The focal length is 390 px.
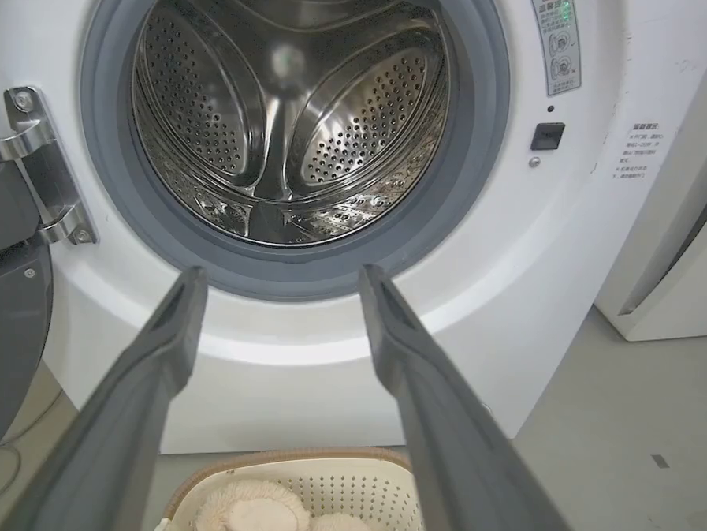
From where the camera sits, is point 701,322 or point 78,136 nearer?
point 78,136

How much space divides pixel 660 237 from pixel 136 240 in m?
0.788

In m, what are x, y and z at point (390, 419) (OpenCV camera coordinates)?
(0.046, 0.207, 0.535)

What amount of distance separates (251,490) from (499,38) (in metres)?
0.473

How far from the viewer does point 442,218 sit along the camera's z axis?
0.368 metres

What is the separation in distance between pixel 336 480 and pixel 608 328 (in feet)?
2.124

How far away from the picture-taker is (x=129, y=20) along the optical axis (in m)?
0.232

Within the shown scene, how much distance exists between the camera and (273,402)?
481 millimetres

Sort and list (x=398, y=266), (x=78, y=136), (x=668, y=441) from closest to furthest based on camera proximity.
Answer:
(x=78, y=136) → (x=398, y=266) → (x=668, y=441)

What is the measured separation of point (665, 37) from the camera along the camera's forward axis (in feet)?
0.926

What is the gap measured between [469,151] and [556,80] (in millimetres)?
78

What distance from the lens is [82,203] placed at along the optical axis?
29.9 cm

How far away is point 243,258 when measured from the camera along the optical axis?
42.1cm

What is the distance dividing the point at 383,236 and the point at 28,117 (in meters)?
0.338

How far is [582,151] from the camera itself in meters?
0.342

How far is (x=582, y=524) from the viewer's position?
54.9 centimetres

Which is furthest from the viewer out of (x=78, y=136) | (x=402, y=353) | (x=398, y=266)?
(x=398, y=266)

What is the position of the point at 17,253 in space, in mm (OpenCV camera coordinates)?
(-266, -9, 262)

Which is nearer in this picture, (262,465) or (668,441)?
(262,465)

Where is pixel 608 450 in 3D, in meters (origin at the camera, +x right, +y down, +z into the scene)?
(0.379, 0.279, 0.635)

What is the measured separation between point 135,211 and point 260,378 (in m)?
0.240

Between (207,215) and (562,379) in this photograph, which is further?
(562,379)

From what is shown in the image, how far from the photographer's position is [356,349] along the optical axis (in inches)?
17.59
